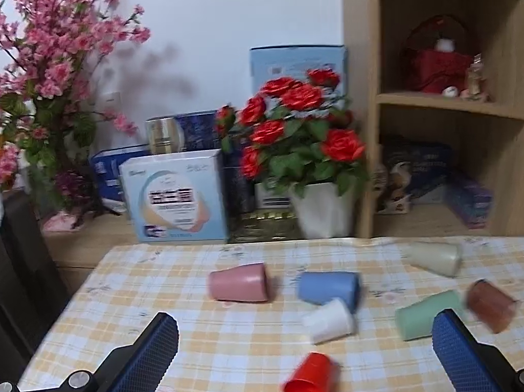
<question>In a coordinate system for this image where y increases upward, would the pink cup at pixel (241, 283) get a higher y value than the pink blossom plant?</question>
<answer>no</answer>
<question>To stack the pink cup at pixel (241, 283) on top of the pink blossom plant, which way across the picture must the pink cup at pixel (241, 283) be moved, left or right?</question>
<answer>left</answer>
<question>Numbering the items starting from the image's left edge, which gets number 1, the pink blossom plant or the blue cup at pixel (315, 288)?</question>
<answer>the pink blossom plant</answer>
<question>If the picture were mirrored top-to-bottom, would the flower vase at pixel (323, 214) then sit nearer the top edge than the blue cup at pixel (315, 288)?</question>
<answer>no</answer>
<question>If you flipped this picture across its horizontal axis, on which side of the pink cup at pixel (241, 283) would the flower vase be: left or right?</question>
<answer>right</answer>
